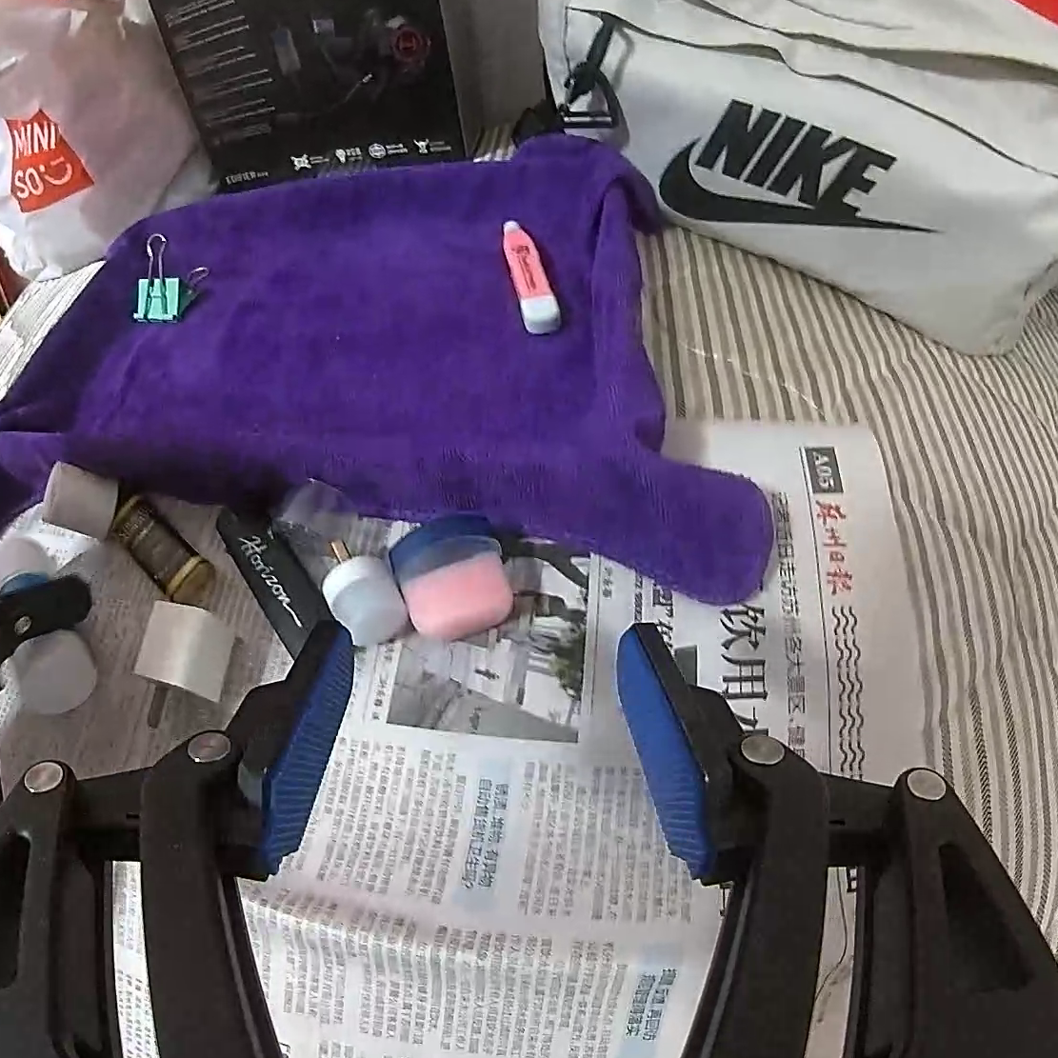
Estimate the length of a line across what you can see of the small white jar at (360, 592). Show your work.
Real size ≈ 3.0 cm
Edge pixels: (346, 560), (384, 643)
Apparent size = sqrt((384 - 346)^2 + (643 - 560)^2) = 91 px
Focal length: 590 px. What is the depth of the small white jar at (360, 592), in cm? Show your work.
Depth = focal length * real size / apparent size = 590 * 3.0 / 91 = 19.5 cm
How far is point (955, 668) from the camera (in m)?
0.149
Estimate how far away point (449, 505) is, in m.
0.197
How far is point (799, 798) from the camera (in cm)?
6.2
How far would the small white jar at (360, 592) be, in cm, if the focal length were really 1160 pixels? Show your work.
Depth = focal length * real size / apparent size = 1160 * 3.0 / 91 = 38.2 cm
